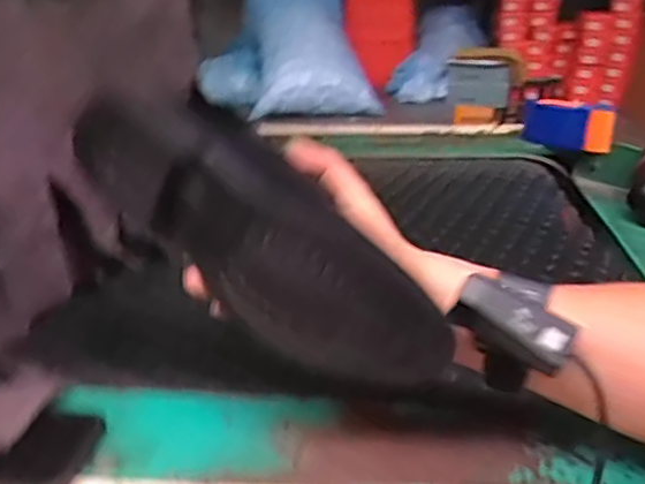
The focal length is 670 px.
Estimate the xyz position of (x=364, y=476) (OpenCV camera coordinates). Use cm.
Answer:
(2.7, 15.2, 43.4)

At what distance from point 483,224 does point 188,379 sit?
18.67 inches

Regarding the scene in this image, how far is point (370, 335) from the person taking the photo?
0.391 metres

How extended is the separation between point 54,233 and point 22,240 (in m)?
0.031

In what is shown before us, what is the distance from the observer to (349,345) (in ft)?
1.298

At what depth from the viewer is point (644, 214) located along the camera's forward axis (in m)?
0.972

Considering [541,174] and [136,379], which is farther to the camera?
[541,174]

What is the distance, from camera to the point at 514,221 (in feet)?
2.883

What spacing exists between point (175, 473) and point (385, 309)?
0.185 meters

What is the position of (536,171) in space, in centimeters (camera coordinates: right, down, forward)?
(35.6, -11.8, 111.2)

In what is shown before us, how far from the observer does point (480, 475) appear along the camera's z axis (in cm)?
43.1

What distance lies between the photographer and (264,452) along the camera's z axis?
0.458m

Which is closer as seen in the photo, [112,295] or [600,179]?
[112,295]

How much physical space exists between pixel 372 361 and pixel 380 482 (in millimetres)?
90

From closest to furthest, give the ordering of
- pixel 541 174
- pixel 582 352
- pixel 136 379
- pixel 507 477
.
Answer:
pixel 582 352 < pixel 507 477 < pixel 136 379 < pixel 541 174

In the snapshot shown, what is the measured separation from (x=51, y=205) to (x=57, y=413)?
0.797 feet

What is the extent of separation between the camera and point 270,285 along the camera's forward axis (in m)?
0.400

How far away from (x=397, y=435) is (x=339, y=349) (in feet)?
0.387

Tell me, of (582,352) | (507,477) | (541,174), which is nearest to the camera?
(582,352)

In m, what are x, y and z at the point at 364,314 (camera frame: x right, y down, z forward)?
(0.024, 0.042, 0.386)

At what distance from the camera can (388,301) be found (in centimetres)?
38.6

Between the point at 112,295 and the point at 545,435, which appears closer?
the point at 545,435

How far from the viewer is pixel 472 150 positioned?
1.156 metres
